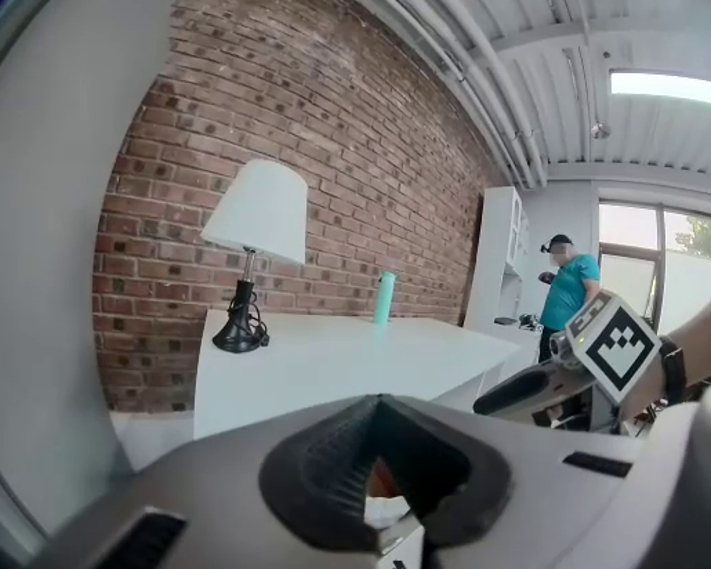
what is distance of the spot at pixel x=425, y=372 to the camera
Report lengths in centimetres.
42.9 cm
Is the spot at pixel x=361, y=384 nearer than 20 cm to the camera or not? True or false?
False
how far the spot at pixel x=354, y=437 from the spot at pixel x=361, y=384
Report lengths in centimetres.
27.6 cm
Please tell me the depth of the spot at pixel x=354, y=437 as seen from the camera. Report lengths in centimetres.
8.2 cm
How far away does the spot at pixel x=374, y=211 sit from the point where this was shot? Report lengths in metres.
0.955 m
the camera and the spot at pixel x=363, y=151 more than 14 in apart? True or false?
True
